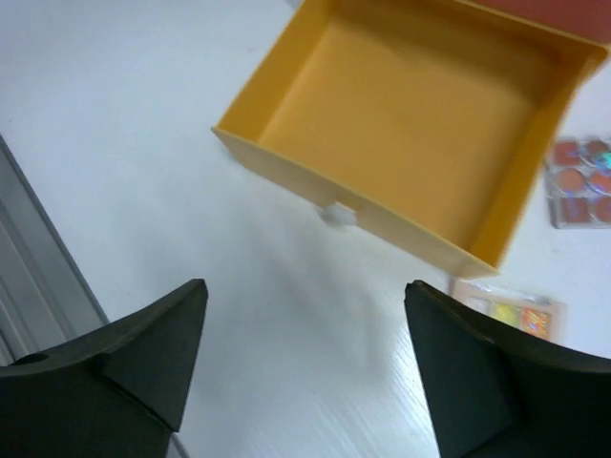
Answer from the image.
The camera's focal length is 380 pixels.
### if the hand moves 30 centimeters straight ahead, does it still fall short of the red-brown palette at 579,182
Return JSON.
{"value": false}

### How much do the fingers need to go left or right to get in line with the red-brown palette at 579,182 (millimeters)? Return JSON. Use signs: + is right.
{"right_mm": 192}

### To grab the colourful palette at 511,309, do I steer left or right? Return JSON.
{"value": "right"}

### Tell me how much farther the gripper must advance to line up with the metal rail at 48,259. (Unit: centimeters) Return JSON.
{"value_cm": 9.3}

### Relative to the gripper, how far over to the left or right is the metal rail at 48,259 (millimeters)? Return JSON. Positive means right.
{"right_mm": -199}

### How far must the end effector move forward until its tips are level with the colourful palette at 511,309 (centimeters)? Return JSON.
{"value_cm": 4.1}

